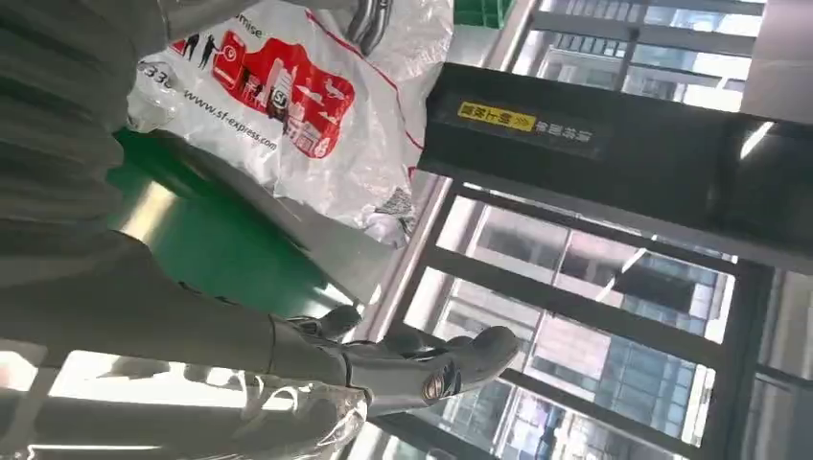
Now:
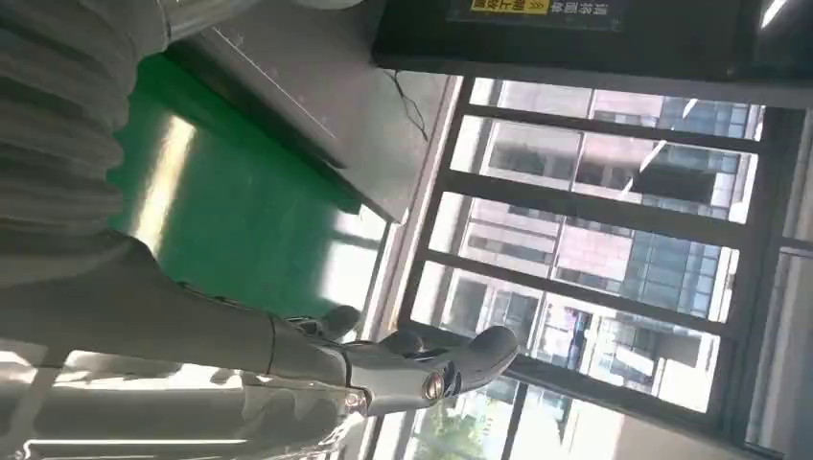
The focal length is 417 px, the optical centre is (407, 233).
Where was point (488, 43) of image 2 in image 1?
[472, 150]
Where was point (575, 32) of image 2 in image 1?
[558, 153]
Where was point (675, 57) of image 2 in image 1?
[653, 193]
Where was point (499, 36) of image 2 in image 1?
[484, 145]
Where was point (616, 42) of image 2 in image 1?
[597, 170]
